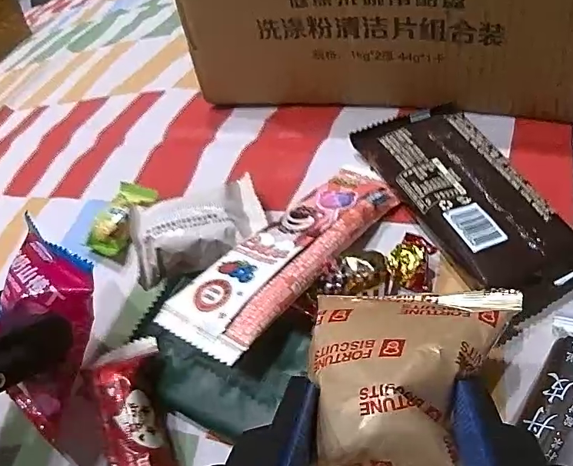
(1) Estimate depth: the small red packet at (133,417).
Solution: 15.5 centimeters
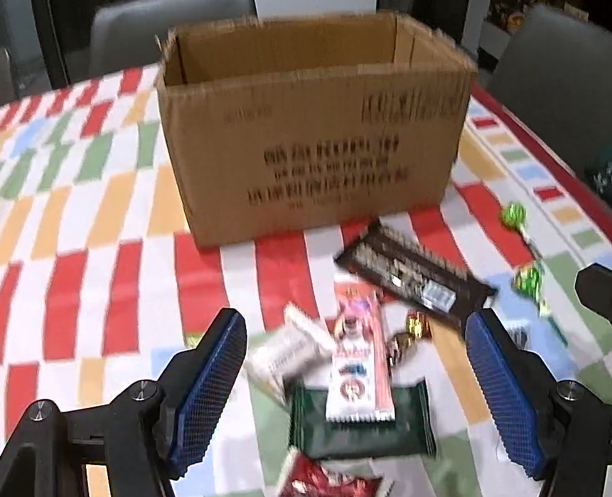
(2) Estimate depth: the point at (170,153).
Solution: 25.0 centimeters
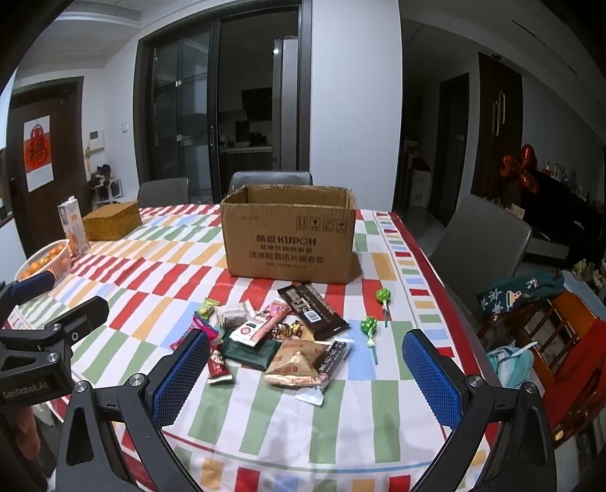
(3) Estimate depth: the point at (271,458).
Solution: 17.3 centimeters
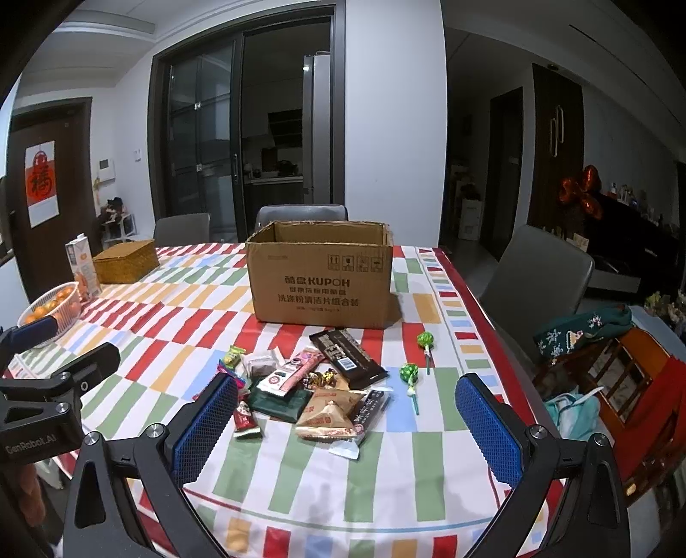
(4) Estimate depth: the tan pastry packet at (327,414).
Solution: 26.0 centimeters
